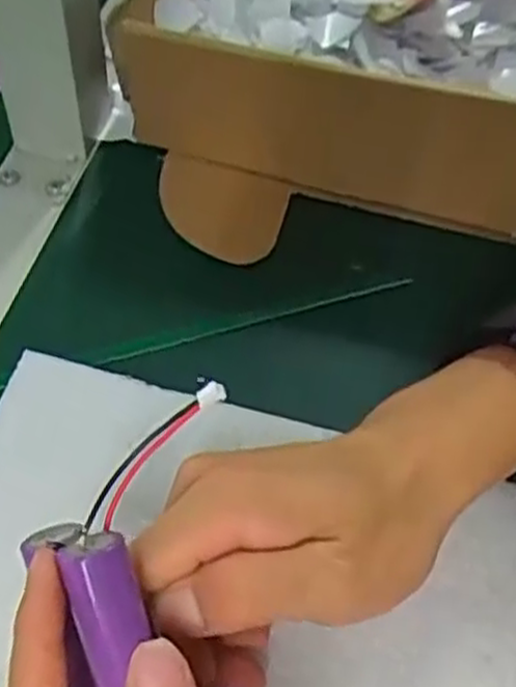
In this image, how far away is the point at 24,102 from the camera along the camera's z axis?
1.279 ft

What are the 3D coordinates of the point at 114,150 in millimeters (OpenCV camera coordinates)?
(-75, -100, 416)

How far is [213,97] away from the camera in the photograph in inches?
14.64

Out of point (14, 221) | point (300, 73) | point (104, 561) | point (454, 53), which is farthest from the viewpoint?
point (454, 53)

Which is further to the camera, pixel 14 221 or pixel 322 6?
pixel 322 6

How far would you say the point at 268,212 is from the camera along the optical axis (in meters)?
0.425

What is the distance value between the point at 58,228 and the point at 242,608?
23.6 centimetres

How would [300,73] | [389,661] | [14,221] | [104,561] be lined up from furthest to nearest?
1. [14,221]
2. [300,73]
3. [389,661]
4. [104,561]

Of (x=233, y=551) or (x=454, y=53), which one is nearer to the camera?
(x=233, y=551)

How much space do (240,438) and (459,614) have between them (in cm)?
10.1

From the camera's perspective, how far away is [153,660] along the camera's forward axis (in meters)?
0.195

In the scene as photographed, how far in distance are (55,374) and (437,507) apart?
0.160 metres

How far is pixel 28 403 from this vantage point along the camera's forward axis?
1.016ft

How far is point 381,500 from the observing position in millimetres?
234

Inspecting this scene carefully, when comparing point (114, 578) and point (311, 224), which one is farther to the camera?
point (311, 224)

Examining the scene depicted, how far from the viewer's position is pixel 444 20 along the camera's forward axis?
442 millimetres

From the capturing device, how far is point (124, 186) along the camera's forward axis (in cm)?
40.0

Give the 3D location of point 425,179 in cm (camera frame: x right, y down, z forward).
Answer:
(7.6, -7.5, 37.8)

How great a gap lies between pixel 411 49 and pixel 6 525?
0.314 meters

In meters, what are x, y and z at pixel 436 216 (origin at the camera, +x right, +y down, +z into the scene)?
(0.085, -0.060, 0.393)

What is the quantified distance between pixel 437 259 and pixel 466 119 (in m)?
0.065

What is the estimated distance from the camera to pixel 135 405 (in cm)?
31.6

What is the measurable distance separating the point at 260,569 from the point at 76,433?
0.122 meters
